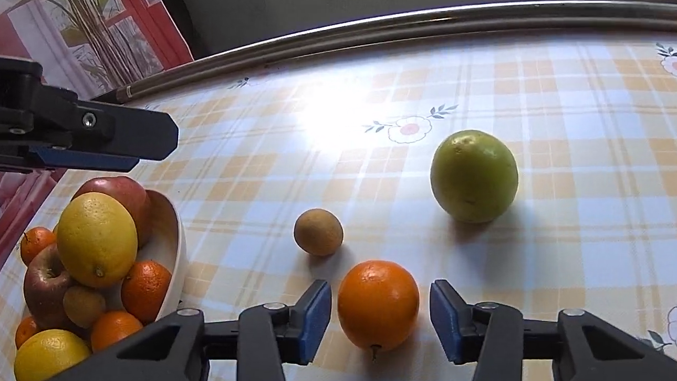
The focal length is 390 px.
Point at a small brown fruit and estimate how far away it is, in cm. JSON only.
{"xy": [319, 232], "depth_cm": 20.5}
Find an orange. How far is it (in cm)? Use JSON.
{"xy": [378, 304], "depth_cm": 13.5}
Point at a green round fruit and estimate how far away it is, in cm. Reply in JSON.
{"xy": [474, 176], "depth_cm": 17.9}
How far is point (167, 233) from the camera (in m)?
0.254
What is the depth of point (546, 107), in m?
0.252
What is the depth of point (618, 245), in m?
0.168
